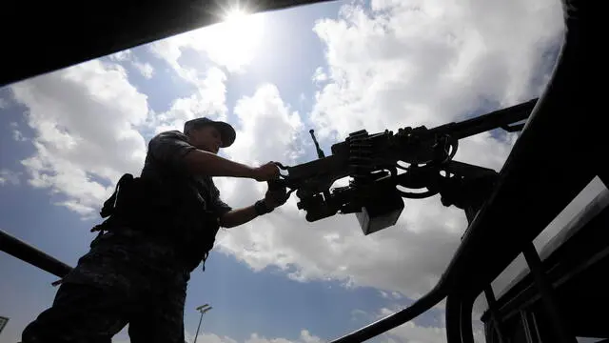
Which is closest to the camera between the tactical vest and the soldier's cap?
The tactical vest.

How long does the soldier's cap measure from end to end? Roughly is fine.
~27 cm.

